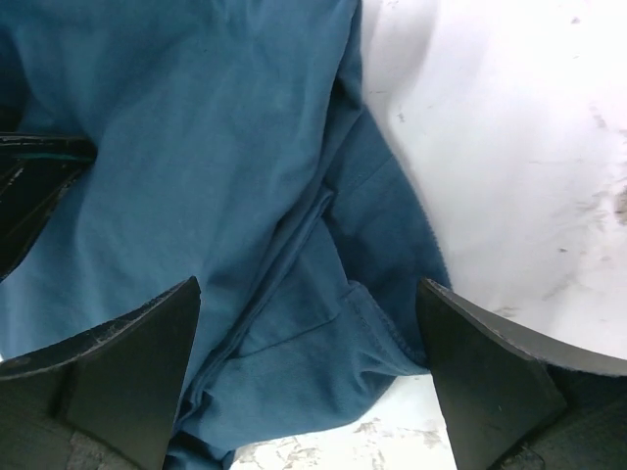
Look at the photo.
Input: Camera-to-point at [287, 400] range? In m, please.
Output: 0.166 meters
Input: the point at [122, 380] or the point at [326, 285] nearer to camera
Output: the point at [122, 380]
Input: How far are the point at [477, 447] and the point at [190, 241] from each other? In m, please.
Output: 0.131 meters
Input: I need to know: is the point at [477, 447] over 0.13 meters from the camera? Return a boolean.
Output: false
